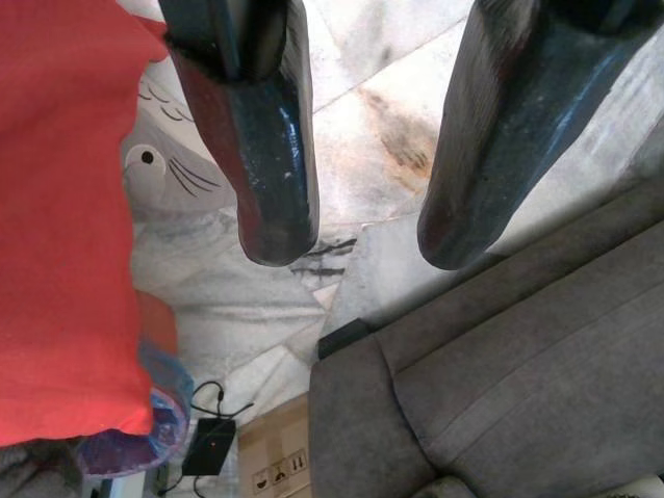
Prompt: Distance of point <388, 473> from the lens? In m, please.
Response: 0.694

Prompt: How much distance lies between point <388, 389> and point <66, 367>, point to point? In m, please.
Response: 0.621

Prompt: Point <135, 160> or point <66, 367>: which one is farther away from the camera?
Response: point <135, 160>

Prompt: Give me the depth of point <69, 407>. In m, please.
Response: 0.306

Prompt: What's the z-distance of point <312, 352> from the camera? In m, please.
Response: 1.046

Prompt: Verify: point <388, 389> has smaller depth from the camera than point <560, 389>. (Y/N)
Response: N

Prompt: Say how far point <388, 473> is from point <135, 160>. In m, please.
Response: 0.644

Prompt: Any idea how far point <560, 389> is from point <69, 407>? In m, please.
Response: 0.675

